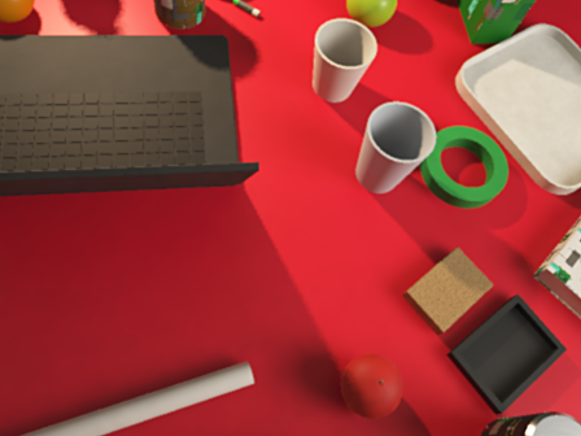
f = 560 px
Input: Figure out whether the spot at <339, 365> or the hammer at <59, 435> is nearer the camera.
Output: hammer at <59, 435>
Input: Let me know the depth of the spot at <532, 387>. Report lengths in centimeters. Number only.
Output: 67.4
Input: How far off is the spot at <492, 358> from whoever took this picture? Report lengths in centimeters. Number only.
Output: 67.8
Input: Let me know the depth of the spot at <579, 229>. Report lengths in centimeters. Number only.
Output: 72.9
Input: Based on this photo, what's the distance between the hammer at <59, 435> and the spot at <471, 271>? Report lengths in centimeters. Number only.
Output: 49.7
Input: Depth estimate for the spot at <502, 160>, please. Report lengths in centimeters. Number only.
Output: 76.7
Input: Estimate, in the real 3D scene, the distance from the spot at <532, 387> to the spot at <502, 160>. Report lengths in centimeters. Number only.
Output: 29.5
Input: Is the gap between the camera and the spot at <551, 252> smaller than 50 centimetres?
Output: no
